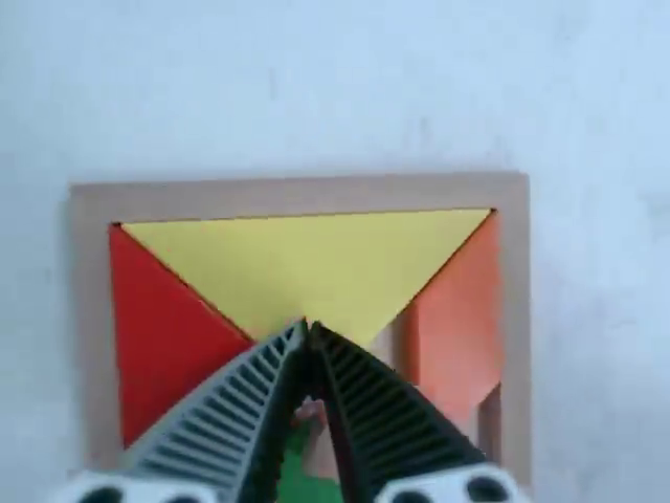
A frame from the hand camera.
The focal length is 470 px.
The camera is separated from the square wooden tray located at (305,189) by 125 millimeters.
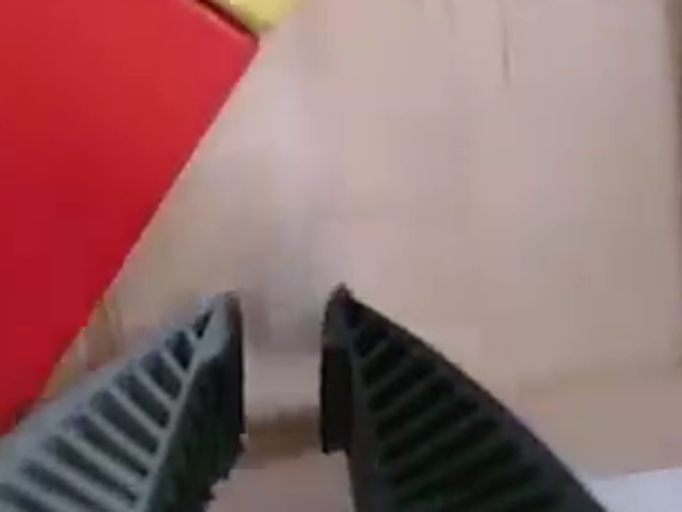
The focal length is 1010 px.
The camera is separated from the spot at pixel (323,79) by 118 millimeters.
